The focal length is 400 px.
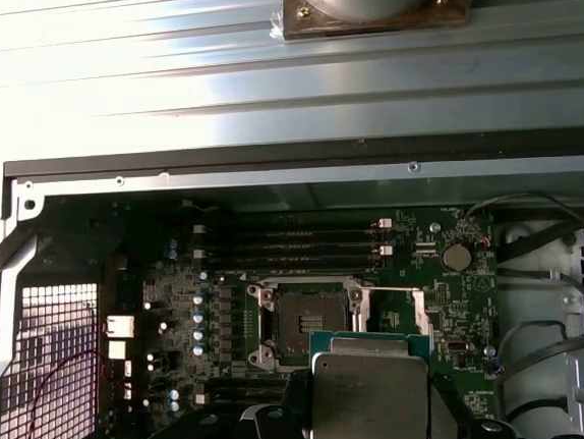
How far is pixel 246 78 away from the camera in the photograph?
1.209 feet

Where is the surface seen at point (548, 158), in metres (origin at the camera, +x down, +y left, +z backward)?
(-0.025, -0.106, -0.167)

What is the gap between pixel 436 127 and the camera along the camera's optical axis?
336 millimetres

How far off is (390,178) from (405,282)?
0.157 m

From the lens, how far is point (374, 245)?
0.311 meters

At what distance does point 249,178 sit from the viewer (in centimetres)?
18.4

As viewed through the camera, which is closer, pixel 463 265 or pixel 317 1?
pixel 463 265

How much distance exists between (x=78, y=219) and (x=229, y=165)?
4.72 inches

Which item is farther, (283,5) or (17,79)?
(17,79)

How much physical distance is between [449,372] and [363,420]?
0.184 meters

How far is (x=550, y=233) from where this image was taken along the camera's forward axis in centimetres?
30.8

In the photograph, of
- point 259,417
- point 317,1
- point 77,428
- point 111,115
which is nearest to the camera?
point 259,417

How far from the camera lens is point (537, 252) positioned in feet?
1.040

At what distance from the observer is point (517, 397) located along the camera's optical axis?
0.983ft

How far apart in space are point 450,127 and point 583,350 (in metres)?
0.187

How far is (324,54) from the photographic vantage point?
36.0 centimetres

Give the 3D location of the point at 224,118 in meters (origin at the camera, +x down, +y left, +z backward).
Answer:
(-0.091, 0.061, -0.367)
